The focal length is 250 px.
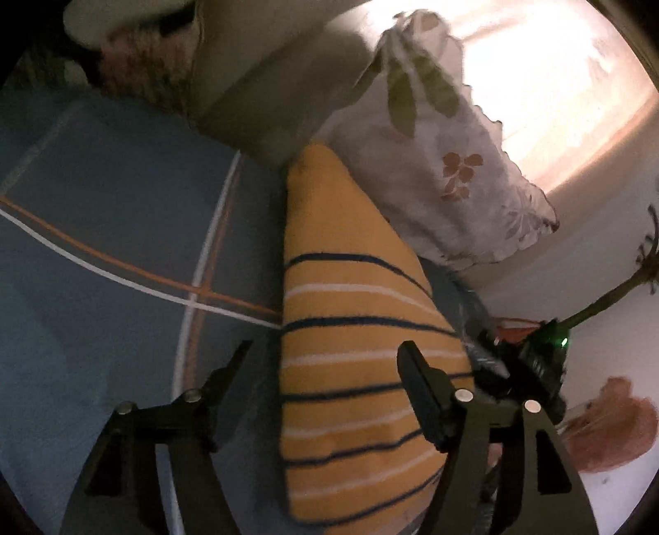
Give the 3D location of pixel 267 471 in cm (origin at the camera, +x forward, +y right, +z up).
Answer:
(11.5, -3.8, -11.9)

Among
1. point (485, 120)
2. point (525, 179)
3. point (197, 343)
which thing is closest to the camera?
point (197, 343)

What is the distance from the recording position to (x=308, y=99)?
220mm

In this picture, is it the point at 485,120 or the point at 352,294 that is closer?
the point at 352,294

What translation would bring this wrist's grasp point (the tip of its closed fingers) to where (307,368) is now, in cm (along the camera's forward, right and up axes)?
(0.6, -1.3, -1.8)

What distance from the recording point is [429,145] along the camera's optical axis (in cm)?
23.0

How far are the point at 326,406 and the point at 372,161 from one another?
0.24m

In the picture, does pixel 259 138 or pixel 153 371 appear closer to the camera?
pixel 153 371

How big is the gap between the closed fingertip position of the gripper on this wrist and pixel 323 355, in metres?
0.01

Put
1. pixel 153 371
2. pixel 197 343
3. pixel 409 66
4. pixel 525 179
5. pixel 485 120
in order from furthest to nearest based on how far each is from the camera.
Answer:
pixel 525 179 > pixel 485 120 > pixel 409 66 > pixel 197 343 > pixel 153 371

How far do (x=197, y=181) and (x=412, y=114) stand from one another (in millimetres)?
206

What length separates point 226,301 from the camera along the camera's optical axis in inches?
5.95

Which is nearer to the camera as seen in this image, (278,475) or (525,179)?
(278,475)

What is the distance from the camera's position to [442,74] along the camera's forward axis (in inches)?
6.29

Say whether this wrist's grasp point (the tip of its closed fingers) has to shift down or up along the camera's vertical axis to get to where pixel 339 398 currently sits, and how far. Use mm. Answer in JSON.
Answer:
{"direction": "down", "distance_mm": 35}

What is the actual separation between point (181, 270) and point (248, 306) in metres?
0.05

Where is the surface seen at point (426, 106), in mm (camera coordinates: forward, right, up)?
(191, 93, 163)

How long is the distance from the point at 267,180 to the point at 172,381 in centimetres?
19.7

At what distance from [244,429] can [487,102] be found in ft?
1.37

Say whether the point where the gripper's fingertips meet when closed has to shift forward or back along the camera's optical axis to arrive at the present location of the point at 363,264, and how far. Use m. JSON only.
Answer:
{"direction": "forward", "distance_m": 0.038}

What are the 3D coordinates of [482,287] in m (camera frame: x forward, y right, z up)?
(0.603, 0.418, -0.031)

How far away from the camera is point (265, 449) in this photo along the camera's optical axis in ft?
0.40

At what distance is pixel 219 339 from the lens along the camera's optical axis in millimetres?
138

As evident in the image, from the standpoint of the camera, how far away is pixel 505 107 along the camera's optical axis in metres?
0.22

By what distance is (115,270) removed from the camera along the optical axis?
0.11 m

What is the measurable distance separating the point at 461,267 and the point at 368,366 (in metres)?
0.48

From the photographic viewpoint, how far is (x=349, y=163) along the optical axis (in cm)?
26.6
